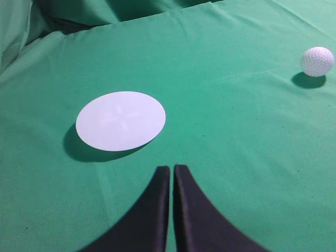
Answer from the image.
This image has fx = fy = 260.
Query: camera to the surface at column 92, row 54 distance pls
Report lengths in centimetres. Roughly is fine.
Result: Around 42 centimetres
Query: camera to the surface at column 11, row 121 distance pls
Report lengths in centimetres. Roughly is fine.
Result: Around 32 centimetres
Query: camera to the plate at column 121, row 121 distance pls
Report lengths in centimetres. Roughly is fine.
Result: Around 28 centimetres
Query: camera to the surface at column 115, row 161 distance pls
Report lengths in centimetres. Roughly is fine.
Result: Around 25 centimetres
Query: camera to the surface at column 90, row 22 distance pls
Report lengths in centimetres. Roughly is fine.
Result: Around 49 centimetres
Query: camera to the surface at column 10, row 102 distance pls
Report lengths in centimetres. Roughly is fine.
Result: Around 35 centimetres
Query: Check which of the surface at column 220, row 202 and the surface at column 235, row 86 is farther from the camera.
Result: The surface at column 235, row 86
